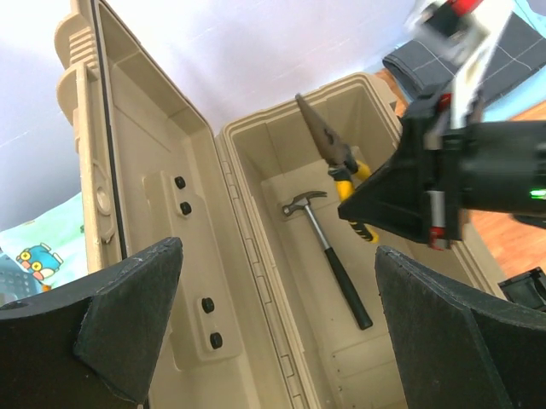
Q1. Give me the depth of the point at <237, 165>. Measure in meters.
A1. Roughly 0.455 m from the viewpoint.

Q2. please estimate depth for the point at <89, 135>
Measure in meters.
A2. About 0.189 m from the camera.

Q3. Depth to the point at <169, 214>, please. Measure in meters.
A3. Close to 0.289 m.

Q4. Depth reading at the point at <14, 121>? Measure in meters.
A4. It's 0.447 m away.

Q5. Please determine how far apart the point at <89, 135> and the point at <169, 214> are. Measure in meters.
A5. Around 0.111 m.

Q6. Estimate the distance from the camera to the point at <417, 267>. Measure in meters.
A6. Its depth is about 0.111 m.

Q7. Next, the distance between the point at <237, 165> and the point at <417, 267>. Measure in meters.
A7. Roughly 0.367 m.

